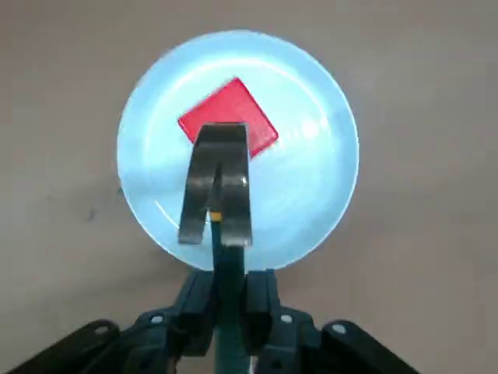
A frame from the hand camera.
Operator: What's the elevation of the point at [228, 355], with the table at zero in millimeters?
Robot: It's 133 millimetres up.
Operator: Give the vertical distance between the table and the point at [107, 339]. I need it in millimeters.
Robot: Its height is 169 millimetres.
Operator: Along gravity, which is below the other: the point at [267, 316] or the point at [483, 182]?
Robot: The point at [483, 182] is lower.
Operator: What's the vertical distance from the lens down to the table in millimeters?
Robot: The camera is at 253 millimetres.
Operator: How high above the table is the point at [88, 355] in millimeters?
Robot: Its height is 173 millimetres.
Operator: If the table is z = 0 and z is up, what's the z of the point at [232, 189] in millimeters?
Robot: It's 146 millimetres up.
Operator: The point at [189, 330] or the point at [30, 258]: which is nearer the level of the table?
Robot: It's the point at [30, 258].
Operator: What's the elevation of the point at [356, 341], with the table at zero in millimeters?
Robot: It's 167 millimetres up.
